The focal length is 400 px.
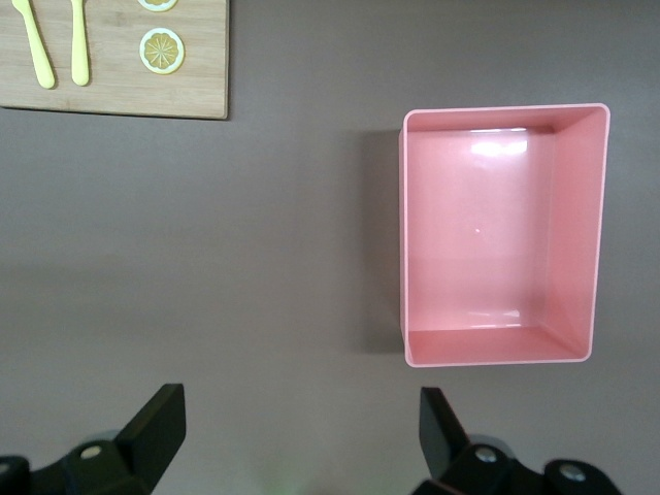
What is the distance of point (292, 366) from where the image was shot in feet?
2.055

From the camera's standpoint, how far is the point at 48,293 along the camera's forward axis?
0.612 m

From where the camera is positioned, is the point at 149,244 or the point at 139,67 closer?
the point at 139,67

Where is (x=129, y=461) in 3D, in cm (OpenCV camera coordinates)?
(-5.7, 6.0, 11.1)

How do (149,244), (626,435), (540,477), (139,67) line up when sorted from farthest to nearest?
(626,435), (149,244), (139,67), (540,477)

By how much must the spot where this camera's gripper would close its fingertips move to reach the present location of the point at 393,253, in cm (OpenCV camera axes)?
(10.1, -5.4, 43.0)

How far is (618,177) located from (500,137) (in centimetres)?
18.2

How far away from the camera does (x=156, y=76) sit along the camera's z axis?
54.6 centimetres

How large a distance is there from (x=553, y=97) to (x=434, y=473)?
0.582 m

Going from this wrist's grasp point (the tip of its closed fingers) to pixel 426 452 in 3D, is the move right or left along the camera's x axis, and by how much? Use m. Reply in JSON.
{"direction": "right", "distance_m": 0.044}

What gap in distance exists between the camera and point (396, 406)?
63.5 centimetres

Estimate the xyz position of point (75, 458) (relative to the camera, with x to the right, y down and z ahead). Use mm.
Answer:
(-66, 54, 101)

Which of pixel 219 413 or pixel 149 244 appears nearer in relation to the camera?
pixel 149 244

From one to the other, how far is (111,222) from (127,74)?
0.211m

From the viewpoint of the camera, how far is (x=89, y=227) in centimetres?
59.3

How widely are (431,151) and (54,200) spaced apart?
558 millimetres

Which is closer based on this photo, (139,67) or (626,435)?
(139,67)

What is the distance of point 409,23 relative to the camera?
53.9 cm

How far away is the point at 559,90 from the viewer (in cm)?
55.0

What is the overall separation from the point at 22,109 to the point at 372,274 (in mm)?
559

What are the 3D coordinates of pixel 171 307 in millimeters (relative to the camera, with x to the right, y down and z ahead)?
(-248, 90, 613)

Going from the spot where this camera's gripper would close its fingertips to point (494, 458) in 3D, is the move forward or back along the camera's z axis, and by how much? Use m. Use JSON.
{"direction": "back", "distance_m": 0.063}

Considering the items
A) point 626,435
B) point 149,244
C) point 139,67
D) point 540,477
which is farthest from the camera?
point 626,435

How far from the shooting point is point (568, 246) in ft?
1.791

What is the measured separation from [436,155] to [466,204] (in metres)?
0.084

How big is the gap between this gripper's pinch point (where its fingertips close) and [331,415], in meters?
0.518

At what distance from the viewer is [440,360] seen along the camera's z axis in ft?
1.727
